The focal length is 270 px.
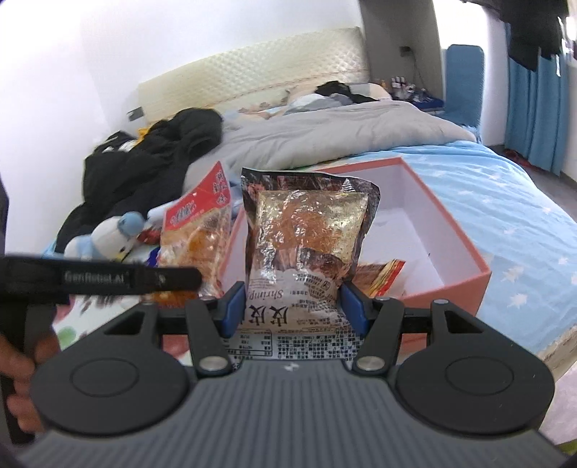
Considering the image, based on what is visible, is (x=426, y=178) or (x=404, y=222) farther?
(x=426, y=178)

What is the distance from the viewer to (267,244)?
0.133m

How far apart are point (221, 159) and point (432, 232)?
26.01 inches

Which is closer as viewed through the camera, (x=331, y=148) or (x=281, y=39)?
(x=331, y=148)

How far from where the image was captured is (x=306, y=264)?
0.126 m

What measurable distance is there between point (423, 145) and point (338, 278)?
0.800 metres

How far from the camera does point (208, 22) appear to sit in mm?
1564

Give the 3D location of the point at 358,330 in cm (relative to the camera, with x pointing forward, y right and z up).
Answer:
(9.2, 2.4, -4.0)

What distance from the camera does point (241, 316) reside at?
0.108 metres

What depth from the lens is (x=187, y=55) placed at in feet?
5.543

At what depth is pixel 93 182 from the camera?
0.735 metres

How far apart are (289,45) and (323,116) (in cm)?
106.1

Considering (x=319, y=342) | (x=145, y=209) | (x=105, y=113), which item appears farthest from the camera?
(x=105, y=113)

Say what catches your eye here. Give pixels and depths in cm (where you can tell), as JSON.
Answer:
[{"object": "shrimp packet", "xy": [307, 234], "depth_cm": 13.5}, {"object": "pink box", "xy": [451, 281]}]

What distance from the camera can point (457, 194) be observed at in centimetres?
53.9

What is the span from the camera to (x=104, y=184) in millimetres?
738

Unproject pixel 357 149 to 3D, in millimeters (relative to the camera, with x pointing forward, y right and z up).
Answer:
(799, 201, 229)

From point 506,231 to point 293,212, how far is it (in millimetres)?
492
